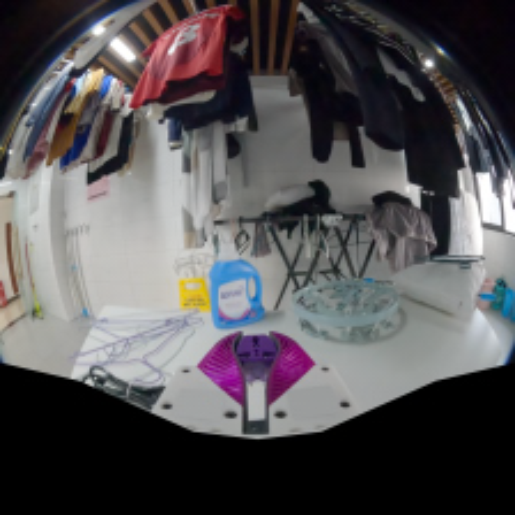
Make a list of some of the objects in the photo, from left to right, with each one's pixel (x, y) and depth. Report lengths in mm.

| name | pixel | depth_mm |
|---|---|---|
| yellow bag | [191, 290] | 1475 |
| blue detergent bottle | [233, 306] | 532 |
| black folding drying rack | [334, 270] | 1629 |
| gray shirt | [403, 235] | 976 |

